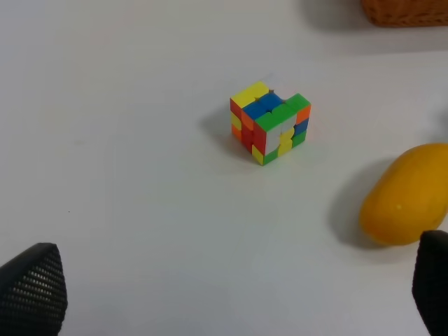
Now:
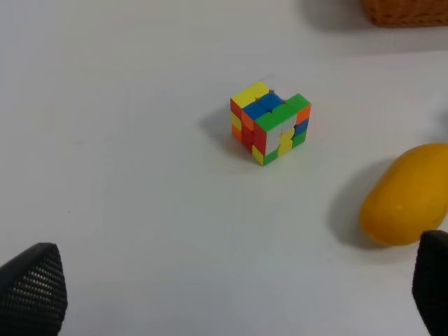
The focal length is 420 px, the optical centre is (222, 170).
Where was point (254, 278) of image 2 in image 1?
[354, 303]
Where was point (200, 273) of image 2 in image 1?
[301, 276]
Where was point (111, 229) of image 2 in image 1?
[227, 200]
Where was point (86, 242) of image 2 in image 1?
[202, 203]
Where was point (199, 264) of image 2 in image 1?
[301, 267]
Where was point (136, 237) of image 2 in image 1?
[249, 216]
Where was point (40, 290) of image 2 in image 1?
on the gripper
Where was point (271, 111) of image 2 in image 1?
moved
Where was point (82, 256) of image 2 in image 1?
[195, 215]
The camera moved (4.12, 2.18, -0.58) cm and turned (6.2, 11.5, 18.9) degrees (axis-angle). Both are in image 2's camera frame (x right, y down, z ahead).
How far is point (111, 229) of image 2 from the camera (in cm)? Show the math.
Match in image 1: (227, 200)
Lens distortion: small
With the camera's turn undone = (227, 200) rotated by (-6.2, -11.5, -18.9) degrees = (160, 257)
Shift in x = 160 - 111 = 49 px
Pixels from centre = 160 - 222 = -62 px
Depth = (focal length * move right - pixels from centre * move ahead) / shift = (420 * 4.12 - (-62) * (-0.58)) / 49 = (1730.4 - 35.96) / 49 = 1694.44 / 49 = 34.6 cm
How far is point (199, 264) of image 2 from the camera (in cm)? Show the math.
Match in image 1: (301, 267)
Lens distortion: small
With the camera's turn undone = (301, 267) rotated by (-6.2, -11.5, -18.9) degrees = (253, 295)
Shift in x = 253 - 199 = 54 px
Pixels from centre = 253 - 222 = 31 px
Depth = (focal length * move right - pixels from centre * move ahead) / shift = (420 * 4.12 - 31 * (-0.58)) / 54 = (1730.4 - (-17.98)) / 54 = 1748.38 / 54 = 32.4 cm
